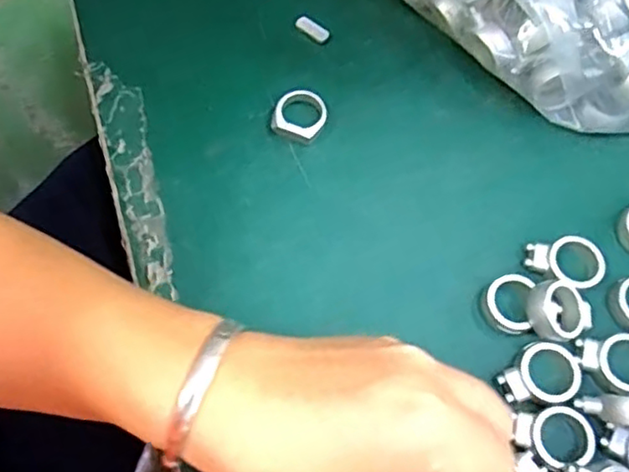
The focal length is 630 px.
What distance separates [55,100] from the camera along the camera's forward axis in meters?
1.197

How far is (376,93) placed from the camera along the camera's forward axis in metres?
0.336

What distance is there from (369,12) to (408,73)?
4.5cm

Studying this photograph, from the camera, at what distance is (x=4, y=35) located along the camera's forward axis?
1.271m

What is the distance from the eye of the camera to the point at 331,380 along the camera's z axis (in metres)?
0.205

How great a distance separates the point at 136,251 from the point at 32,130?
106.3cm

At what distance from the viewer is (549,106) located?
32.5 centimetres

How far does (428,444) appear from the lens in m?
0.194

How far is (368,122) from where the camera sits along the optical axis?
1.081 ft

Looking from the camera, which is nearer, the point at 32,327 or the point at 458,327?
the point at 32,327

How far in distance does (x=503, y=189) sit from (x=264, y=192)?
0.118 meters

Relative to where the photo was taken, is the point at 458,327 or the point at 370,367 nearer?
the point at 370,367

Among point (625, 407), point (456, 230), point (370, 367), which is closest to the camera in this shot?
point (370, 367)

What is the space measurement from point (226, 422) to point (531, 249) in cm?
17.3

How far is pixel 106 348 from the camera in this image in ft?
0.700

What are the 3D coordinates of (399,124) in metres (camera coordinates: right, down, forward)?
(0.044, -0.058, 0.331)

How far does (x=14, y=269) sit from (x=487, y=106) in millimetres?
242

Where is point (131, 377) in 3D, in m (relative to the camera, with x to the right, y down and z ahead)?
(-0.061, 0.048, 0.210)

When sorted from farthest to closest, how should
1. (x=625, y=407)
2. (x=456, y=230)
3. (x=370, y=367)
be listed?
(x=456, y=230) > (x=625, y=407) > (x=370, y=367)

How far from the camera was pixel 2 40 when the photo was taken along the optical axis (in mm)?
1269

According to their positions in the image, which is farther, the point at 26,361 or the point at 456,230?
the point at 456,230

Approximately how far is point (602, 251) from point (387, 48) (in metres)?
0.151

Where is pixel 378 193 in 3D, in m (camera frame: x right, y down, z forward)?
(0.032, -0.021, 0.316)
